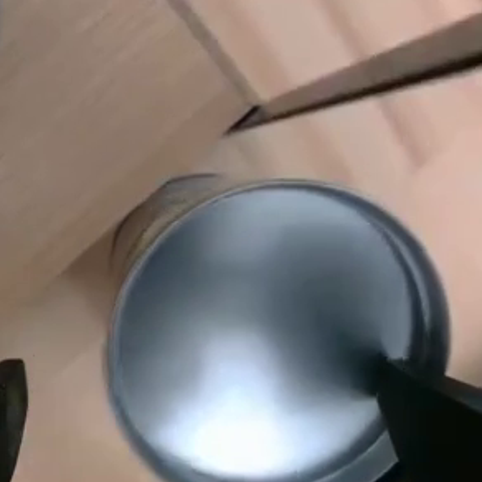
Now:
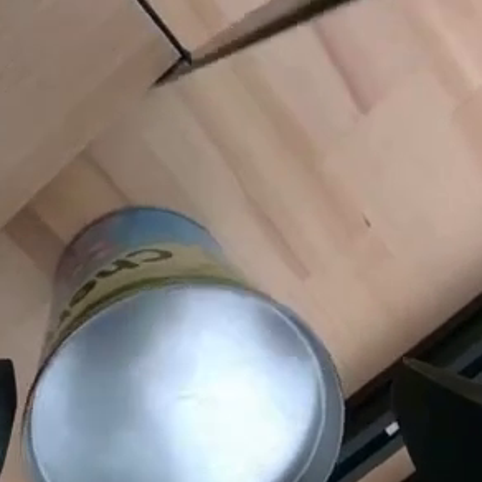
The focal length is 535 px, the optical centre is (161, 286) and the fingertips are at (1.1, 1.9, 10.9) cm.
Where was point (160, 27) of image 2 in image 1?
[234, 81]
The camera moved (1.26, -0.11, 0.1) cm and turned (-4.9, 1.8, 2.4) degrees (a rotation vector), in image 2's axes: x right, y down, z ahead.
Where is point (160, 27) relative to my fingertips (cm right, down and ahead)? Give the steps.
In image 1: (234, 81)
Lens distortion: small
Without the rotation = (234, 81) rotated by (4.9, -1.8, -2.4) degrees = (209, 25)
Disparity in x = 209 - 160 = 49 px
Pixels from centre = 209 - 161 = 48 px
Depth = (focal length * move right - pixels from centre * move ahead) / disparity = (535 * 1.26 - 48 * 0.1) / 49 = (674.1 - 4.8) / 49 = 669.3 / 49 = 13.7 cm
Right of the camera = (x - centre x) * depth / focal length = (160 - 161) * 13.7 / 535 = 0.0 cm
Down from the camera = (y - centre y) * depth / focal length = (27 - 286) * 13.7 / 535 = -6.6 cm
From the fingertips = (right, down, depth) - fingertips = (0.0, -6.6, 13.7) - (1.1, 1.9, 10.9) = (-1.1, -8.5, 2.8) cm
Is that point where the fingertips would close? no
